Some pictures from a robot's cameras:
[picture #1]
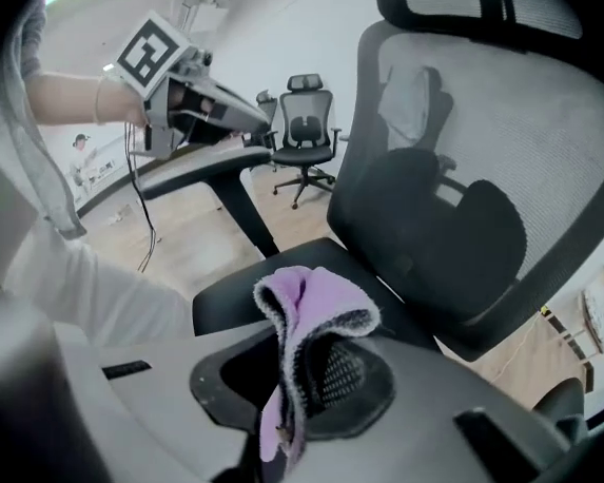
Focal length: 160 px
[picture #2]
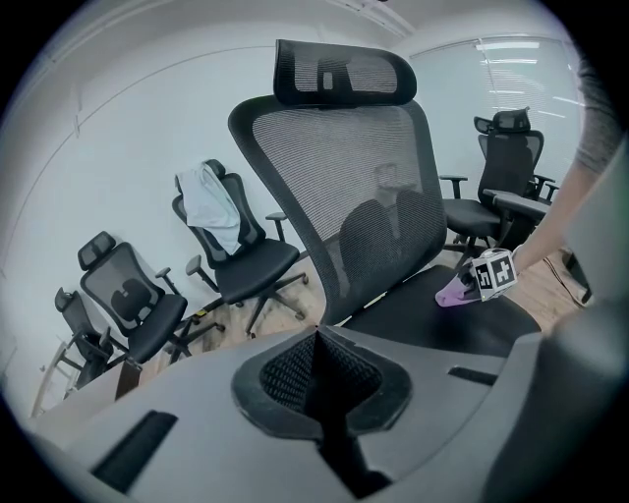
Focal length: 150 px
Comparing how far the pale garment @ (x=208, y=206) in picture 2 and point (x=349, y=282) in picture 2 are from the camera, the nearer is point (x=349, y=282) in picture 2.
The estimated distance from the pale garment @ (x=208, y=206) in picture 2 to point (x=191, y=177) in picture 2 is 24 cm.
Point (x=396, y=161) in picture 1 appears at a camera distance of 24 cm.
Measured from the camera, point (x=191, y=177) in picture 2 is 74 cm away.
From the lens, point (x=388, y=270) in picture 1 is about 32 cm away.
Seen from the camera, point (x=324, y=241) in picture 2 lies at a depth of 28 cm.
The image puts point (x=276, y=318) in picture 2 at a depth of 102 cm.
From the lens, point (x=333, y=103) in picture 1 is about 123 cm away.
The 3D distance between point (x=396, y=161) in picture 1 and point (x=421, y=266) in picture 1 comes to 19 cm.
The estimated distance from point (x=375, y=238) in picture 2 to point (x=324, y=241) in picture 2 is 12 cm.
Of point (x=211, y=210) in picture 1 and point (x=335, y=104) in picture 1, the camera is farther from point (x=211, y=210) in picture 1.
